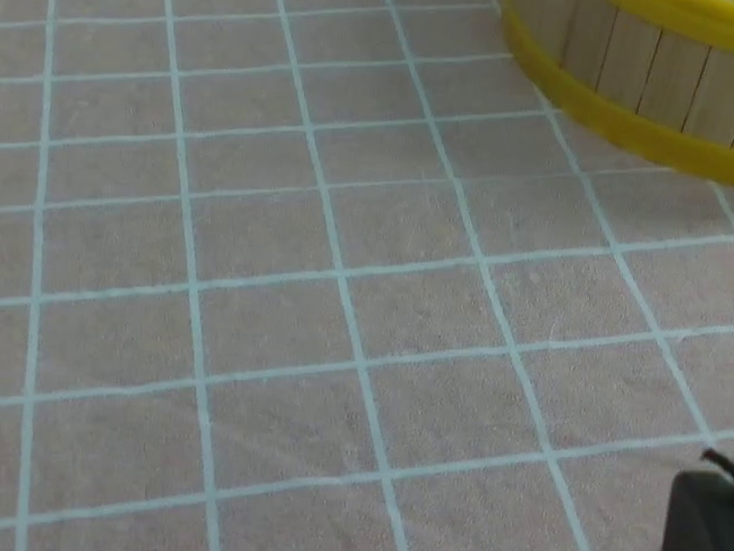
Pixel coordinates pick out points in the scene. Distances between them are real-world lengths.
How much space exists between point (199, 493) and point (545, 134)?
0.672 feet

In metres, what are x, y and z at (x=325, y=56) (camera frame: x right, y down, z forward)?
(-0.017, -0.092, 0.430)

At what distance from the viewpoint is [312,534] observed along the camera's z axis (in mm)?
270

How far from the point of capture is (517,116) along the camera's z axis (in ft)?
1.341

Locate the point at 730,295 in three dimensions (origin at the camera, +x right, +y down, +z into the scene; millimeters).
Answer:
(122, 7, 345)

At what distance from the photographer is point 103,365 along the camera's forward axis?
1.002ft

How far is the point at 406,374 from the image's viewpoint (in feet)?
1.018

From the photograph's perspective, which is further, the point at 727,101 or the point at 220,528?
the point at 727,101

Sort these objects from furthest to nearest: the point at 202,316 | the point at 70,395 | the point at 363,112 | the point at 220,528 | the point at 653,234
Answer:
the point at 363,112 > the point at 653,234 > the point at 202,316 > the point at 70,395 > the point at 220,528

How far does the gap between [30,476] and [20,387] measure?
3.2 cm

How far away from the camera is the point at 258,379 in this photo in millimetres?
305

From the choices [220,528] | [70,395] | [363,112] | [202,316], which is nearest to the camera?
[220,528]

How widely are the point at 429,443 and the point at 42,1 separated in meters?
0.276

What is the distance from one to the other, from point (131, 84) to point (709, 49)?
21.7 cm

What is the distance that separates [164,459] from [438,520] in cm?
7.7

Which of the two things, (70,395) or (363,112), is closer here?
(70,395)

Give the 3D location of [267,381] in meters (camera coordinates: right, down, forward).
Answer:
(-0.030, 0.032, 0.305)

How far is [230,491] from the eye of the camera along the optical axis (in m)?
0.277

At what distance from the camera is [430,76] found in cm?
42.5

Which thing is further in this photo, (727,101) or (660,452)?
(727,101)

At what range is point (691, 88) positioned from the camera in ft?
1.203

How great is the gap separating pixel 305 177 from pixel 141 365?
0.102 metres

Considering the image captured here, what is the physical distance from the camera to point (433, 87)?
419 mm
